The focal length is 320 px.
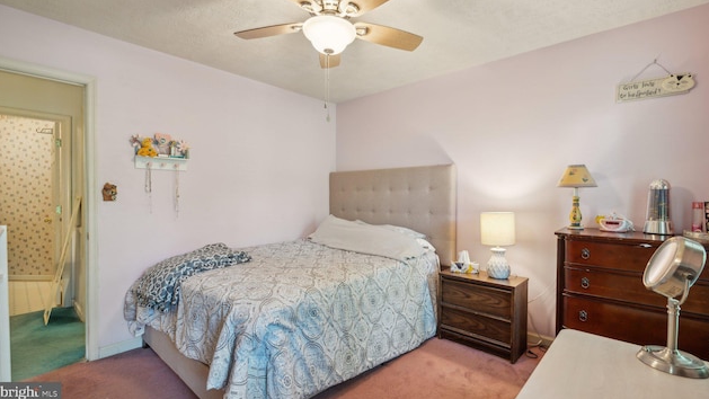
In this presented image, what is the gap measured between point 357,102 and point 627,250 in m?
2.93

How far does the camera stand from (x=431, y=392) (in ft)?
6.54

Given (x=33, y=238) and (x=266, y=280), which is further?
(x=33, y=238)

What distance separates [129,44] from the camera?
2522 millimetres

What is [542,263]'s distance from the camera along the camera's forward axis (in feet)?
8.47

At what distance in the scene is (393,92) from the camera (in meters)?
3.52

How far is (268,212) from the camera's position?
3.44 metres

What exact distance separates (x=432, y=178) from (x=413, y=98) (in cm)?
90

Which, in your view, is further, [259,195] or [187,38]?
[259,195]

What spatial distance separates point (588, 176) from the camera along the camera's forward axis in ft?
7.26

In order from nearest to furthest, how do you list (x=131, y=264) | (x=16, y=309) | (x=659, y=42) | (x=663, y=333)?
(x=663, y=333) < (x=659, y=42) < (x=131, y=264) < (x=16, y=309)

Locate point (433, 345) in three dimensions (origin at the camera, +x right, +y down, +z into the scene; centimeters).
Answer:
(64, 118, 260)

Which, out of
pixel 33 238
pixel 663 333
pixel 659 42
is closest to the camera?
pixel 663 333

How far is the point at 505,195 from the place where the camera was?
2.77 metres

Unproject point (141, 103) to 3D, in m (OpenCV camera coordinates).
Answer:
(-1.69, -0.77, 2.59)

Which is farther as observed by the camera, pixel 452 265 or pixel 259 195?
pixel 259 195

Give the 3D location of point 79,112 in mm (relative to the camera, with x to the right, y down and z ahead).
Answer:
(-2839, -901, 3367)

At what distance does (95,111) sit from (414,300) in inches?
109

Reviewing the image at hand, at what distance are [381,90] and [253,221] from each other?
1.97 meters

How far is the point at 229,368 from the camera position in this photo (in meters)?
1.54

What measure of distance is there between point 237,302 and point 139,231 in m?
1.48

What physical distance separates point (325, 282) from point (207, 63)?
7.34 ft

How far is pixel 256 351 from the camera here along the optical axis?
5.01 feet
